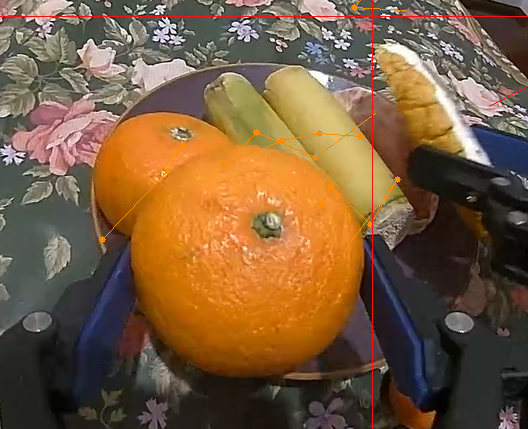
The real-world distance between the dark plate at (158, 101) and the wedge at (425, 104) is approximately 13.8 centimeters.
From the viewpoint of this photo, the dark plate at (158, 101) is 20.7 centimeters away.
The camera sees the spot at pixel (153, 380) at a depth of 14.5 centimeters.
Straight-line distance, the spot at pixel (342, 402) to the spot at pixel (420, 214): 9.9 centimeters.
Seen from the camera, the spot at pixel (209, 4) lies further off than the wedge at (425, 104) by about 13.1 centimeters.
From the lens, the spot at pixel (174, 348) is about 9.9 centimeters away.
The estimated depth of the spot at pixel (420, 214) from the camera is 19.3 centimeters.
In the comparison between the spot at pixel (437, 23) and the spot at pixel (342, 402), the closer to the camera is the spot at pixel (342, 402).
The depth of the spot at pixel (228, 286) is 9.0 centimeters.
